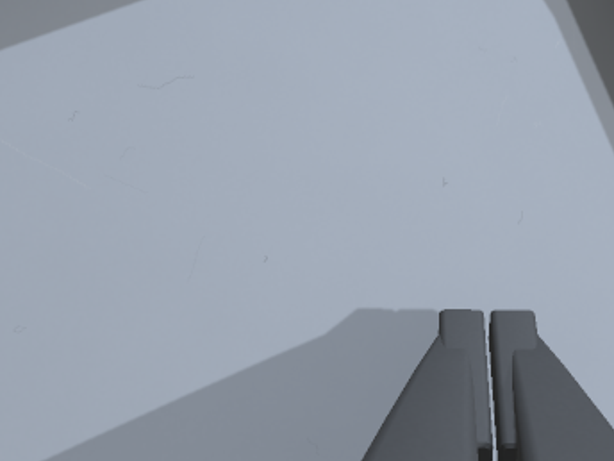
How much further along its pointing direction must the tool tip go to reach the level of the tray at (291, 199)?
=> Only counting the approach direction, the tray is forward of the fingertip plane by 19 mm.
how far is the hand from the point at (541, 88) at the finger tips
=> The distance from the fingertips to the point at (541, 88) is 44 mm.
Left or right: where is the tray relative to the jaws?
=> The side of the gripper that the tray is on is the left.
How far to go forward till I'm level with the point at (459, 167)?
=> The along-axis distance from the fingertips to the point at (459, 167) works out to 26 mm.
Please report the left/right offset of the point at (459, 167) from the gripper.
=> Measured left/right from the fingertips, the point at (459, 167) sits 4 mm to the left.
